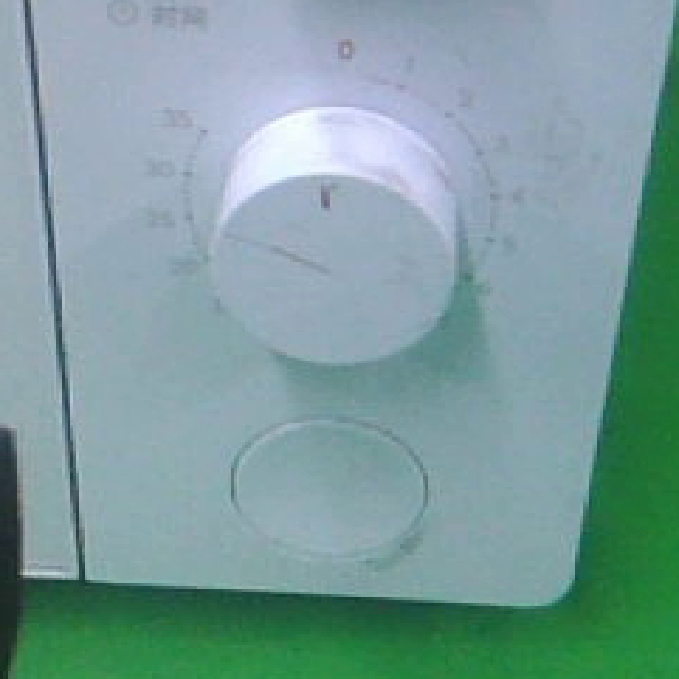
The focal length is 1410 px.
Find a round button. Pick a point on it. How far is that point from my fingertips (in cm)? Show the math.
Where the fingertips would meet: pixel (426, 534), depth ≈ 12.0 cm
Round button: pixel (333, 491), depth ≈ 25.2 cm
Ahead = object depth - fingertip depth = 25.2 - 12.0 = 13.2 cm
Right of the fingertips ≈ -1.6 cm
Down from the fingertips ≈ 2.7 cm
Total distance = √(ahead² + right² + down²) = √(13.2² + (-1.6)² + 2.7²) = 13.6 cm
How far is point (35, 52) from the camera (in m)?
0.205
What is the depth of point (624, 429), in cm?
33.6
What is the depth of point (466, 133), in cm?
21.1
